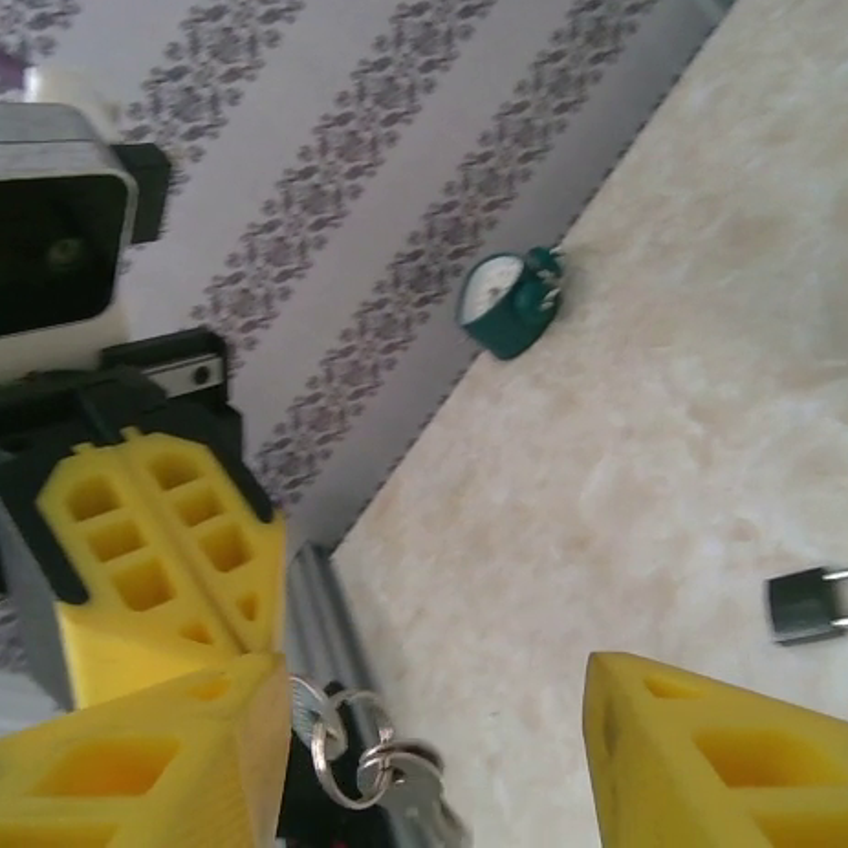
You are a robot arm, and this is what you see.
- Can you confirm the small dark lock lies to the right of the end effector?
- yes
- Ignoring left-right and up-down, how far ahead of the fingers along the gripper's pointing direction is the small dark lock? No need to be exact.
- 19 cm
